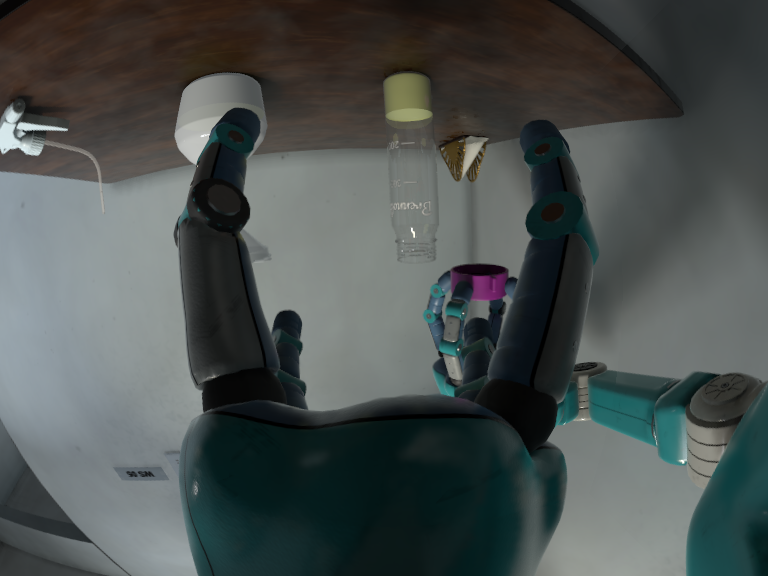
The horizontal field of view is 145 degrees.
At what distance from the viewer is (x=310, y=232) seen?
760mm

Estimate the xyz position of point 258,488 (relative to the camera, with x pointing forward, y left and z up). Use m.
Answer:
(0.030, 0.016, -0.025)

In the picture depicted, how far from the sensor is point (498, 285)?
236 mm

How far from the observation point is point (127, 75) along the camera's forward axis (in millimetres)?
155

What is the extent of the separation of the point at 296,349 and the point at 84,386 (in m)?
1.051

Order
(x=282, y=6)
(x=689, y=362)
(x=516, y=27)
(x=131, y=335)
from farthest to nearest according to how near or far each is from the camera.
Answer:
(x=131, y=335), (x=689, y=362), (x=516, y=27), (x=282, y=6)

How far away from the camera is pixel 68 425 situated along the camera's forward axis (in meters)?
0.570

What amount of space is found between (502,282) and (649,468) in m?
0.609

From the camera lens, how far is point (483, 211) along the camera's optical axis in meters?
0.854

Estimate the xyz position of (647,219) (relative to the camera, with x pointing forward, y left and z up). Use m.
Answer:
(0.390, -0.471, 0.123)

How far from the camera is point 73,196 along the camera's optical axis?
0.485 m

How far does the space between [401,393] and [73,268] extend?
1108mm

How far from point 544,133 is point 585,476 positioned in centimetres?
84.4

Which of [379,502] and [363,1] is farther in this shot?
[363,1]

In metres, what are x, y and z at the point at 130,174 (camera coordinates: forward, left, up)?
(0.509, 0.602, 0.270)

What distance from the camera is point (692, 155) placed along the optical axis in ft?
0.892

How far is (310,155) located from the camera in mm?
710

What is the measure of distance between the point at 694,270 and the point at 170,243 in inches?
43.49

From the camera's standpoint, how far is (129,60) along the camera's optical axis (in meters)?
0.135

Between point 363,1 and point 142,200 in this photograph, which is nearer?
point 363,1

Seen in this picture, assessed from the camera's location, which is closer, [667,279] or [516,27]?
[516,27]

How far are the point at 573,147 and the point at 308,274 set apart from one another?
71.1 centimetres

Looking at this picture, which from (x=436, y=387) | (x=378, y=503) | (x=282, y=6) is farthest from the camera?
(x=436, y=387)
